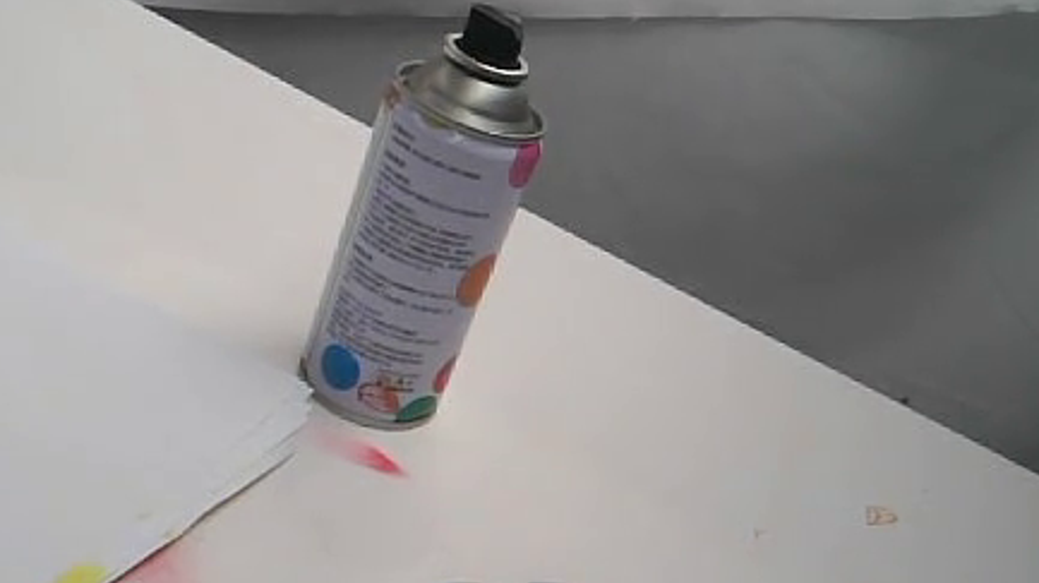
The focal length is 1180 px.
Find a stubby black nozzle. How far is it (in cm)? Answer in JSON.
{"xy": [493, 32], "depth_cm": 33.0}
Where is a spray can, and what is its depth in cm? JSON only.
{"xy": [454, 152], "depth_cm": 33.5}
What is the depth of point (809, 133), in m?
0.934
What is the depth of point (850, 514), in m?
0.549
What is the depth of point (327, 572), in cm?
39.8
